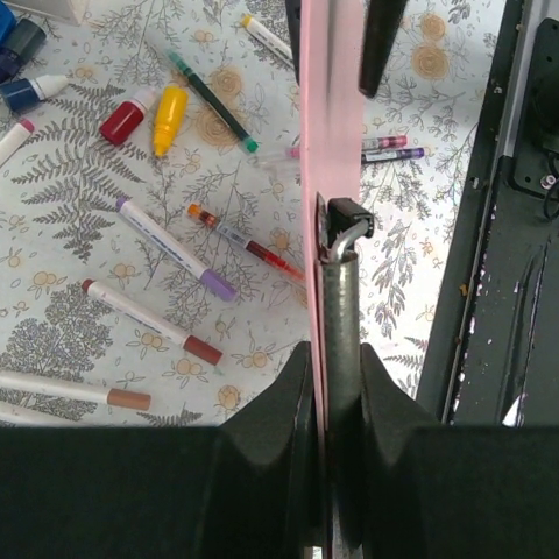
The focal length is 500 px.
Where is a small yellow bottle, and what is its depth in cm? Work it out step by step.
Position in the image: (171, 110)
Opposite edges: (158, 156), (178, 86)
Size in pixels = sqrt((178 - 158)^2 + (156 - 86)^2) = 73 px
Real size ≈ 6.4 cm
Distance = focal length * real size / size in pixels = 500 * 6.4 / 73 = 43.8 cm
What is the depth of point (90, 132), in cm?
42.3
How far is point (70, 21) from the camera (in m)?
0.433
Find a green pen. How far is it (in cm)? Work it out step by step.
Position in the image: (161, 49)
Opposite edges: (158, 44), (256, 149)
Size in pixels = sqrt((256 - 158)^2 + (149 - 44)^2) = 144 px
Real size ≈ 13.2 cm
Distance = focal length * real size / size in pixels = 500 * 13.2 / 144 = 45.8 cm
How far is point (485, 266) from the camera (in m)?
0.476
